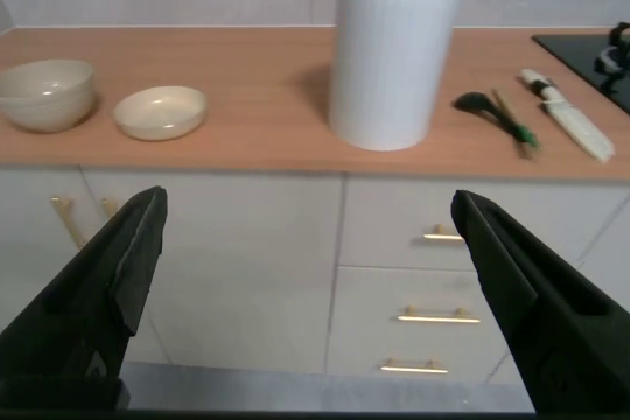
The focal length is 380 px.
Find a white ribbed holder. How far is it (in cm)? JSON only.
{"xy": [389, 70], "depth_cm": 43.1}
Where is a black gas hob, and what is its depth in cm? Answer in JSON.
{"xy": [624, 58], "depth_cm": 70.3}
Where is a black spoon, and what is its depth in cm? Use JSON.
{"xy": [477, 104], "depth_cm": 57.1}
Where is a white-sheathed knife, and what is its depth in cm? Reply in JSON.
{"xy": [565, 111], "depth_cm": 56.1}
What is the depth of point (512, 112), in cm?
55.1
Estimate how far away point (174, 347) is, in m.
0.94
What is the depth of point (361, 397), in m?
1.00
